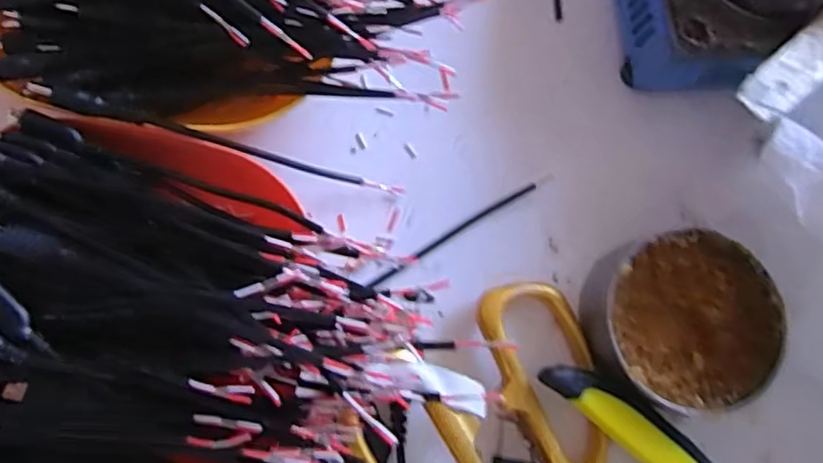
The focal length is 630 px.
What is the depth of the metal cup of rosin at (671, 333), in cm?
23.5
